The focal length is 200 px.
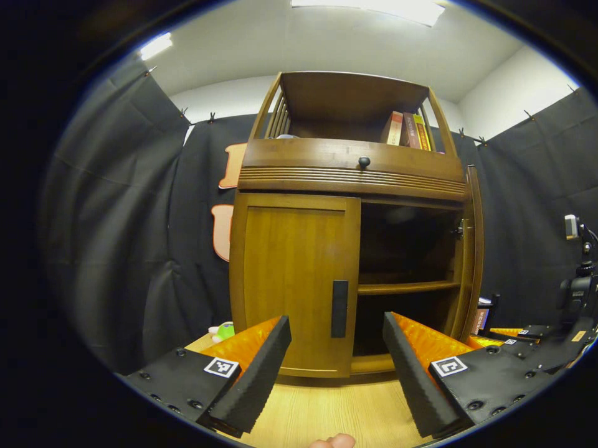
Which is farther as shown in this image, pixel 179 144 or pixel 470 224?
pixel 179 144

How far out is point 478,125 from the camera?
3.316ft

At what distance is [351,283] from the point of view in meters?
0.385

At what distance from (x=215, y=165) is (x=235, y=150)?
0.487 feet

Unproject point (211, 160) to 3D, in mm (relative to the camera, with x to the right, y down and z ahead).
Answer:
(-527, -412, 1041)

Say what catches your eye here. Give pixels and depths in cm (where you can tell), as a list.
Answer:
- wooden shoe cabinet (349, 174): 41.6 cm
- green toy (224, 330): 62.2 cm
- stand (579, 274)
- black vertical handle (339, 308): 35.4 cm

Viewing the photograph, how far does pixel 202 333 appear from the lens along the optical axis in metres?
0.891

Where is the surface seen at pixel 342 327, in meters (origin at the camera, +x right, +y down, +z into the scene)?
(0.080, 0.239, 0.346)

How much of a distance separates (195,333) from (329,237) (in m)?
1.046

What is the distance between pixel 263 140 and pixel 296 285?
15.88 inches

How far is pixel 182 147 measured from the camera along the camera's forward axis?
1012 millimetres

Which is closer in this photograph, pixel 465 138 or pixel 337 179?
pixel 337 179

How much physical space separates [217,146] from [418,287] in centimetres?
124.2

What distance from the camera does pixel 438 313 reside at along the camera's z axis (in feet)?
1.394

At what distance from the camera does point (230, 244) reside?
420 mm

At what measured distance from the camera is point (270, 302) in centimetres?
40.0

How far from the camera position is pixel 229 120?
109.5 centimetres
